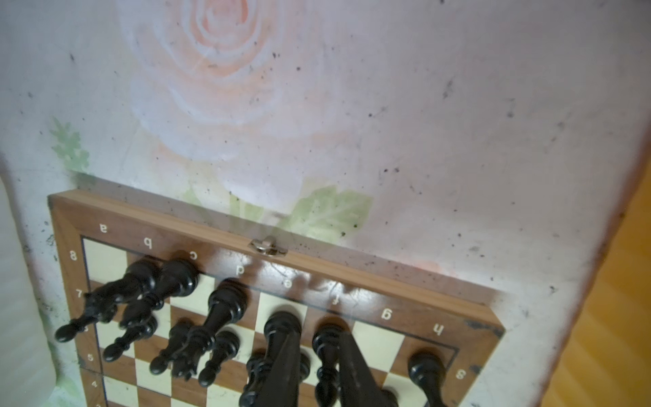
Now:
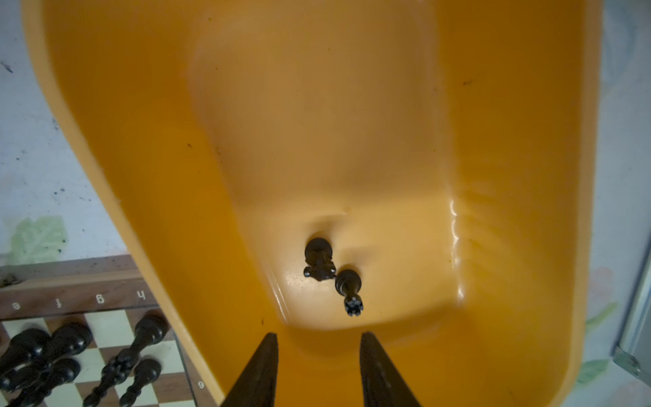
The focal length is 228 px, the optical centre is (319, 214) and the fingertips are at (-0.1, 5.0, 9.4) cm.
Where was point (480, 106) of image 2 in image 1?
out of view
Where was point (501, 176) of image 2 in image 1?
out of view
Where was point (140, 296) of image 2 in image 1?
[436, 330]
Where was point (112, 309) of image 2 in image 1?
[391, 330]
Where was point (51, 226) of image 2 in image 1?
[352, 205]
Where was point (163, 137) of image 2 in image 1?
out of view
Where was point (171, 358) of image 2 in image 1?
[413, 399]
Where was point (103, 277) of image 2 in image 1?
[403, 291]
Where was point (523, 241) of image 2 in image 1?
out of view
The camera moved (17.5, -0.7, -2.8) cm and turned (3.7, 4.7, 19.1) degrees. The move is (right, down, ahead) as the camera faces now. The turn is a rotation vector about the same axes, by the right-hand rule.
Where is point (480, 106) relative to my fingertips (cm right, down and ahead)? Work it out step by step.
Same point in image 1: out of view, so can't triangulate
Depth: about 11.1 cm
Right of the camera: about 7.9 cm
Down from the camera: about -5.0 cm
From the fingertips = (right, down, depth) - fingertips = (7.9, -5.0, 11.1) - (-0.1, 5.0, 9.4) = (8.0, -10.0, 1.7) cm
Between the fingers? no
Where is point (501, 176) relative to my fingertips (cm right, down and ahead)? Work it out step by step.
Same point in image 1: out of view, so can't triangulate
Depth: about 11.1 cm
Right of the camera = (x - centre x) * depth / focal length = (501 - 319) * 11.1 / 228 = 8.9 cm
Down from the camera = (y - centre y) * depth / focal length = (176 - 214) * 11.1 / 228 = -1.9 cm
From the fingertips = (right, down, depth) - fingertips = (8.9, -1.9, 11.1) - (-0.1, 5.0, 9.4) = (9.0, -6.9, 1.7) cm
Between the fingers? no
